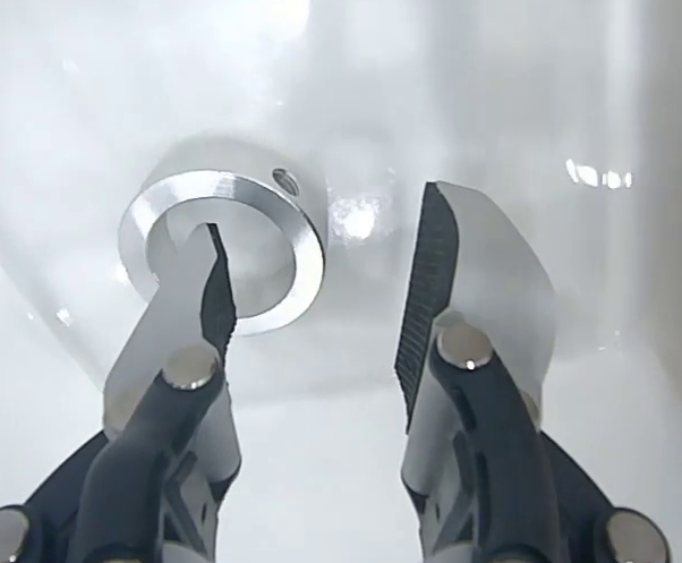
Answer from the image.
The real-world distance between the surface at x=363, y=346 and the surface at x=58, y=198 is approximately 0.10 m.
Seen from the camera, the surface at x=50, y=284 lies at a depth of 0.16 m.
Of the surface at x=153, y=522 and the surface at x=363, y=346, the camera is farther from the surface at x=363, y=346.
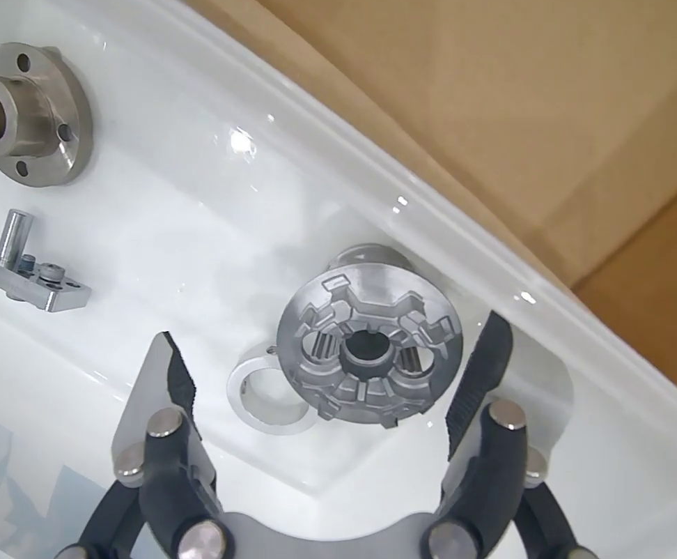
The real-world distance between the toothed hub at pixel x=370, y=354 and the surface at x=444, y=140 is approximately 0.09 m.
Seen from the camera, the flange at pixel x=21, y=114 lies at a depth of 0.13 m.
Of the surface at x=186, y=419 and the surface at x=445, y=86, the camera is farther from the surface at x=445, y=86.
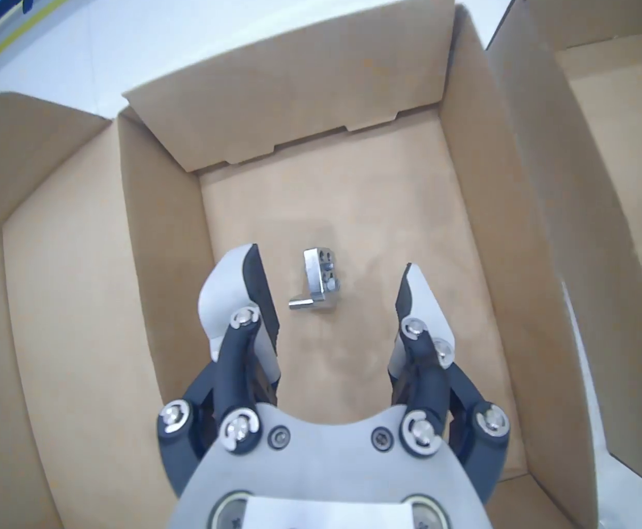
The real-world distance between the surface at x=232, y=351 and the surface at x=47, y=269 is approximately 0.16 m.
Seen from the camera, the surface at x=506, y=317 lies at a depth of 0.16 m.
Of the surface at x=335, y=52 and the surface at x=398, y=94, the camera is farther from the surface at x=398, y=94.
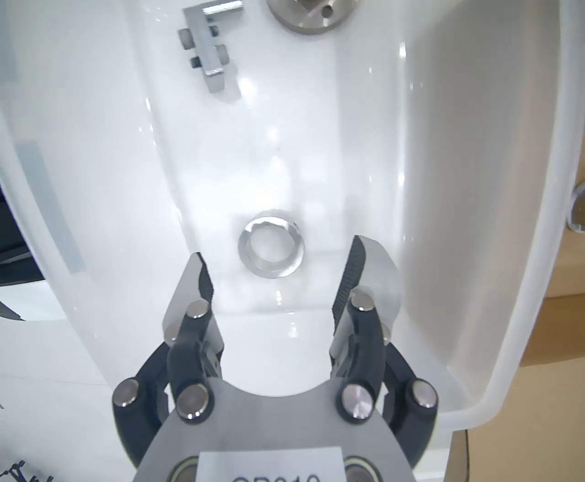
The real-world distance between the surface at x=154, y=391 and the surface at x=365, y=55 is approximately 0.20 m.
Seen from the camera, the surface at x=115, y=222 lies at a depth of 0.18 m.
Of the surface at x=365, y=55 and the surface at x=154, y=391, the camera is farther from the surface at x=365, y=55.
